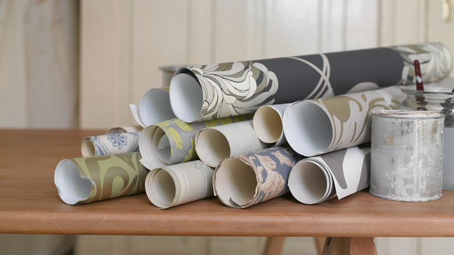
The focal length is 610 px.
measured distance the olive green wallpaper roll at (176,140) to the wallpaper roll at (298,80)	23cm
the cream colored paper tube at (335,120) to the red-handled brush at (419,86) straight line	21cm
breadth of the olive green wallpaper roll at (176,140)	7cm
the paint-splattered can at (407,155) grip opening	10cm
